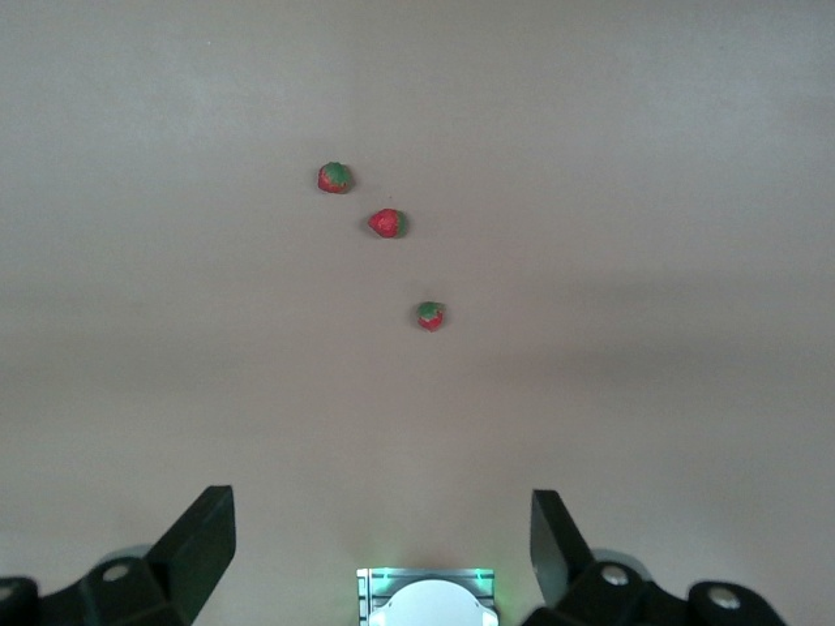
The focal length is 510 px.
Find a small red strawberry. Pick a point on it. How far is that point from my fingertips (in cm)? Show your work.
Where the fingertips would meet: at (387, 498), depth ≈ 16.4 cm
Small red strawberry: at (334, 176), depth ≈ 54.1 cm
Ahead = object depth - fingertip depth = 54.1 - 16.4 = 37.7 cm
Right of the fingertips ≈ -8.2 cm
Down from the fingertips ≈ -20.8 cm
Straight-line distance = √(ahead² + right² + down²) = √(37.7² + (-8.2)² + (-20.8)²) = 43.8 cm
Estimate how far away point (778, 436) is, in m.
0.650
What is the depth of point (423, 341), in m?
0.618
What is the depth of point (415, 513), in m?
0.688
